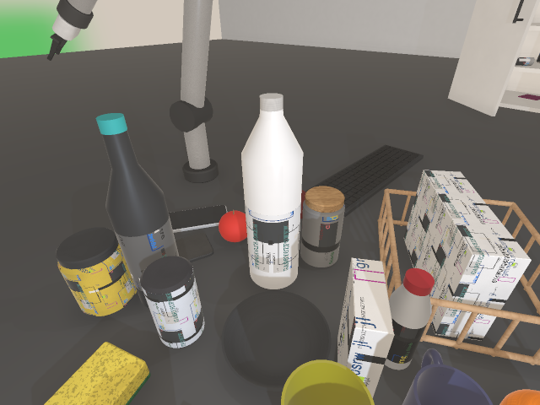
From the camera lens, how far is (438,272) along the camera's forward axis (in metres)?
0.442

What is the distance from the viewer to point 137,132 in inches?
46.96

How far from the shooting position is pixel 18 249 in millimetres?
614

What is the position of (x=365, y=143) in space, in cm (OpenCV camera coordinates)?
(33.9, -21.1, 106.2)

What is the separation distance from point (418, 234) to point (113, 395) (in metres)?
0.514

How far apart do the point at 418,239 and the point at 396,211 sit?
0.579 feet

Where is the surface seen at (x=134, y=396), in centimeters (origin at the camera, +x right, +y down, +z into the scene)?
(-16.8, 24.2, 37.3)

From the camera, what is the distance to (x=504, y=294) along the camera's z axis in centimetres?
37.7

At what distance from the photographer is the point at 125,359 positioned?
383 millimetres

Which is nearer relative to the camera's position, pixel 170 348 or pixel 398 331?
pixel 398 331

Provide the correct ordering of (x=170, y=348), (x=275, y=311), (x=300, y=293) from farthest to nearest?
(x=300, y=293), (x=275, y=311), (x=170, y=348)

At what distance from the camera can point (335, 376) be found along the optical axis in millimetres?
302

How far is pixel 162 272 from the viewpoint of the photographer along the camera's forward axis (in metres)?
0.386

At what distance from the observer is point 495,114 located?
1.277 meters

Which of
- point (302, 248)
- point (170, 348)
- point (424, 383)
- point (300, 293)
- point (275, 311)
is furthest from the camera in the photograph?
point (302, 248)

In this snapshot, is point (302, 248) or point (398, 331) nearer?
point (398, 331)

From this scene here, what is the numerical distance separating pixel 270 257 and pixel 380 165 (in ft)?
1.786

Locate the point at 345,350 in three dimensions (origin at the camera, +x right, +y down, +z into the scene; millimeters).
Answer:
(83, 162, 329)

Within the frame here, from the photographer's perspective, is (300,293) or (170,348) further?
(300,293)

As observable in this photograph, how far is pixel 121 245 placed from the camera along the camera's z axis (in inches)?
16.63

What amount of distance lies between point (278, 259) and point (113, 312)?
27.4 centimetres

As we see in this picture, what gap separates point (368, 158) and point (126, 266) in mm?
727

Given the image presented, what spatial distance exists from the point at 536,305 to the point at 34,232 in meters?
0.960
